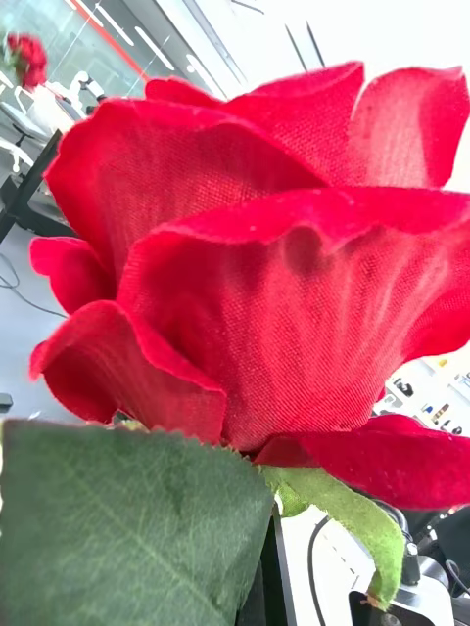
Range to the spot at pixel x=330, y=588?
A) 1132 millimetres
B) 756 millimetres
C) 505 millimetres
B)
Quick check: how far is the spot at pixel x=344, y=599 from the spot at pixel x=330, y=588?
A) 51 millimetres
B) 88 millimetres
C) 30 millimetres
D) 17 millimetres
C)
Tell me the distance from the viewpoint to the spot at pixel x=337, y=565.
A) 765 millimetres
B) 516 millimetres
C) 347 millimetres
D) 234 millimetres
A)
